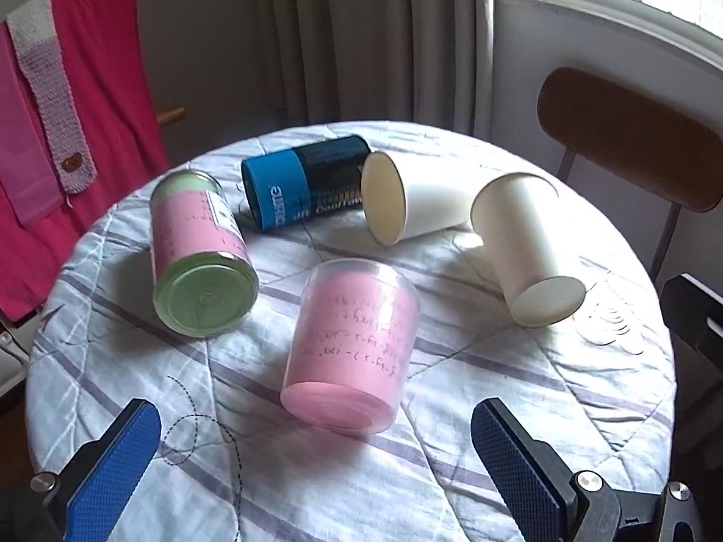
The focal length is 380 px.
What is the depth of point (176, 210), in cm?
24.0
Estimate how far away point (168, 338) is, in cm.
24.1
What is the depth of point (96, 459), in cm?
7.4
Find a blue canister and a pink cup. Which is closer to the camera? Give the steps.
Blue canister: pixel (292, 185), depth ≈ 28.4 cm
Pink cup: pixel (360, 308), depth ≈ 16.8 cm
Comparison: 16.8 < 28.4
Closer: pink cup
